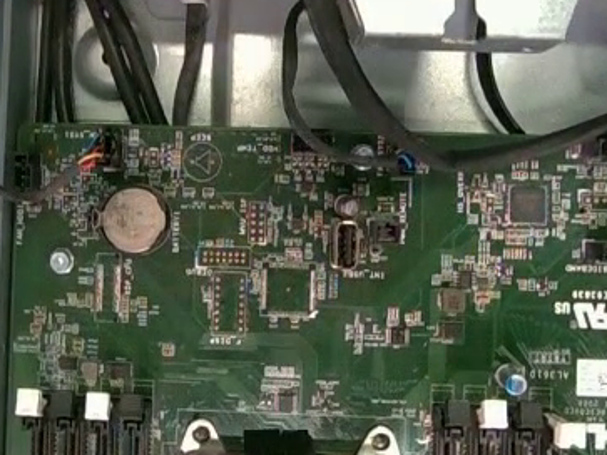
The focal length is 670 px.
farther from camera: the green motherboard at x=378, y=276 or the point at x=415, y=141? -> green motherboard at x=378, y=276
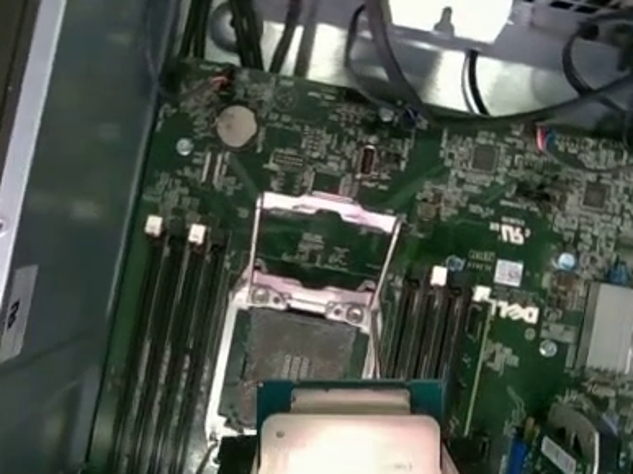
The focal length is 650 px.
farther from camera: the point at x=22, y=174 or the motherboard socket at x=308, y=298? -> motherboard socket at x=308, y=298
